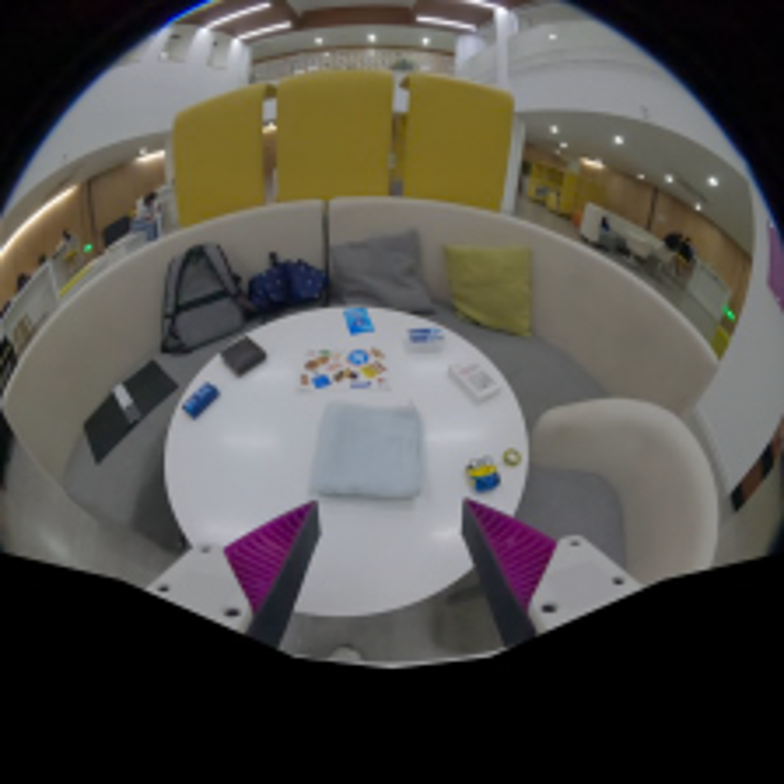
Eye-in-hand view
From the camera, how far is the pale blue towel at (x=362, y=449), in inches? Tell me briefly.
From the viewpoint of this photo, the pale blue towel at (x=362, y=449) is 22.3 in away.
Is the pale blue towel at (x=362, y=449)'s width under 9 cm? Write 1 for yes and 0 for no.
0
